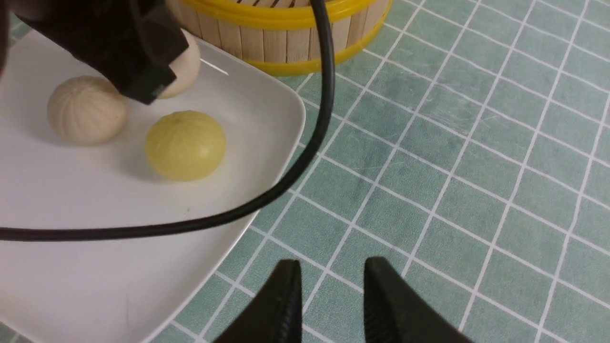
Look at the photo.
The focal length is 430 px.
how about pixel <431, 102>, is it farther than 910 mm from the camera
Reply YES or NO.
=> NO
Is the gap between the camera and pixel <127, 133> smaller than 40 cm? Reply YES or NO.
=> YES
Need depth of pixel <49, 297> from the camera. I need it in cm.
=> Roughly 27.4 cm
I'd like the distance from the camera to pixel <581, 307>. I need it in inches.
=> Roughly 11.4 in
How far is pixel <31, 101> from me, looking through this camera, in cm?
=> Roughly 33.6 cm
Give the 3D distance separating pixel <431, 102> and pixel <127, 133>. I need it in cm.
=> Roughly 24.5 cm
